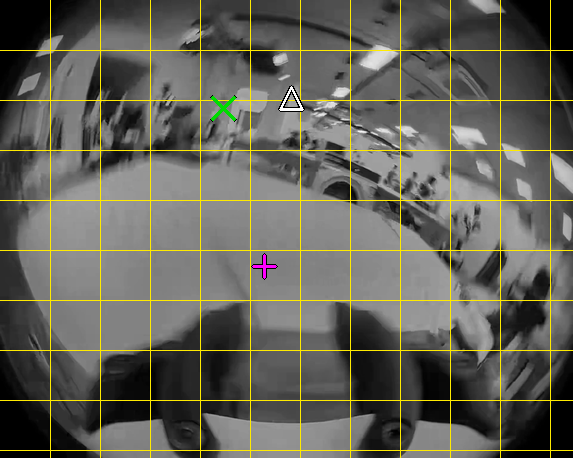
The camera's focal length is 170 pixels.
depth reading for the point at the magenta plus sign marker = 0.33 meters
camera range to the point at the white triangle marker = 4.79 meters
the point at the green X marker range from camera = 4.83 meters
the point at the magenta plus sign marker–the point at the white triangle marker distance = 6.46 meters
